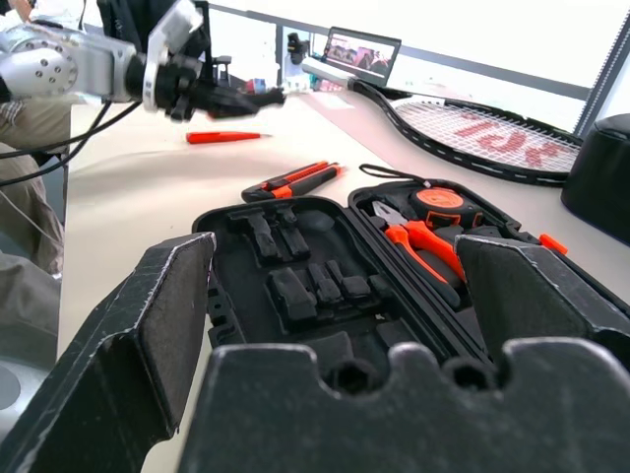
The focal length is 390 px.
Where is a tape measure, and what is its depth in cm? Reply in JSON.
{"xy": [438, 206], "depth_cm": 37.5}
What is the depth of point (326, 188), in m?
0.460
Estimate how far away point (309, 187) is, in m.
0.448
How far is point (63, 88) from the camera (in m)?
0.364
